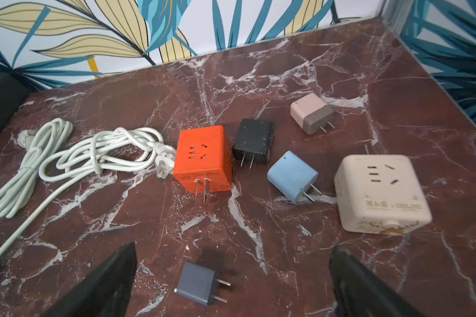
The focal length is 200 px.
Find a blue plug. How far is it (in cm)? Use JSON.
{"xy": [292, 175], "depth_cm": 23.2}
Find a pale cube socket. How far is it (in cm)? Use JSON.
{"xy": [312, 112], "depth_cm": 27.5}
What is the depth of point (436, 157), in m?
0.24
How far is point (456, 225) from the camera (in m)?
0.20
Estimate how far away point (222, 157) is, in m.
0.23
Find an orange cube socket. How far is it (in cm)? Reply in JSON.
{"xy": [203, 164], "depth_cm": 22.8}
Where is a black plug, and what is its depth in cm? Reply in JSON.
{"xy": [254, 137], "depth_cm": 27.1}
